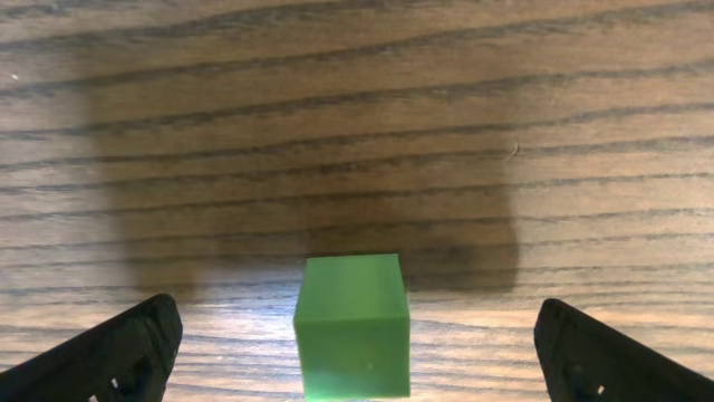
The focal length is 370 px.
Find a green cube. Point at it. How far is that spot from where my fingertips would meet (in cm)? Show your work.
Where the fingertips would meet: at (359, 313), depth ≈ 9.8 cm
Green cube: at (351, 324), depth ≈ 8.2 cm
Ahead = object depth − fingertip depth = 8.2 − 9.8 = -1.6 cm
Right of the fingertips ≈ -0.2 cm
Down from the fingertips ≈ -0.2 cm
Distance = √(ahead² + right² + down²) = √((-1.6)² + (-0.2)² + (-0.2)²) = 1.6 cm
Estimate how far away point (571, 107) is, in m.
0.092
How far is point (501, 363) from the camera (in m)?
0.124
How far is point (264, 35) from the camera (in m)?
0.086
